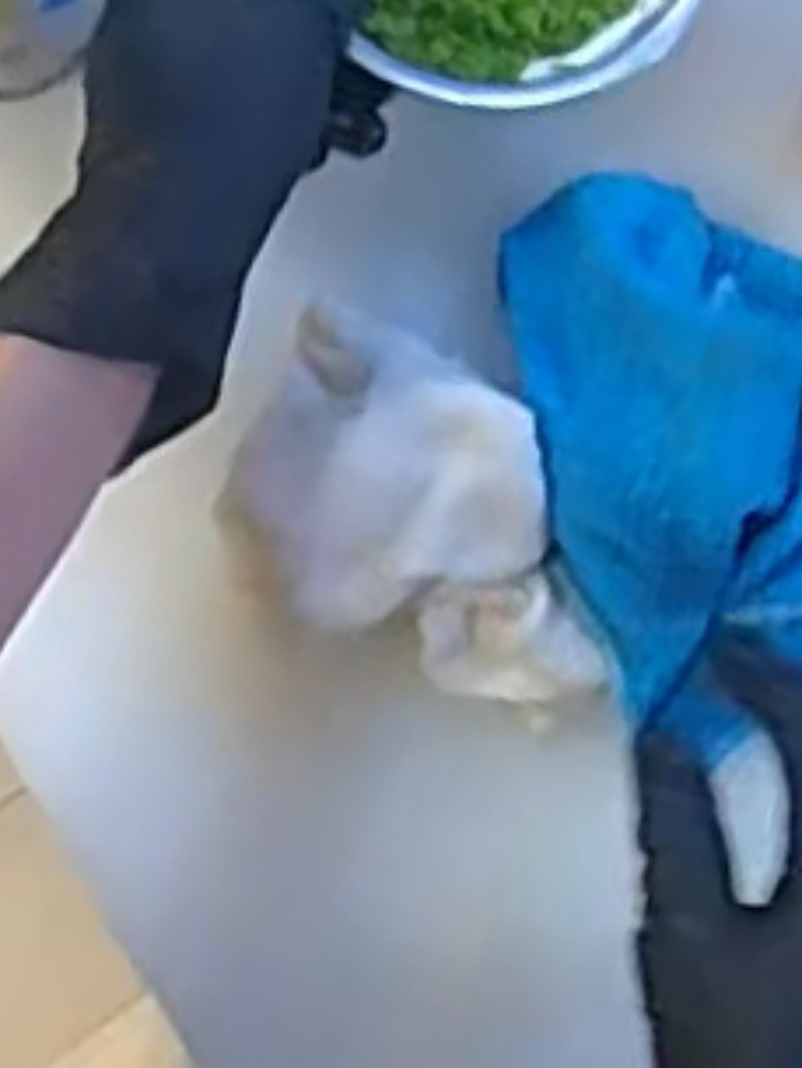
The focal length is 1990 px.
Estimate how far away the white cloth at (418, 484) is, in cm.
56.1
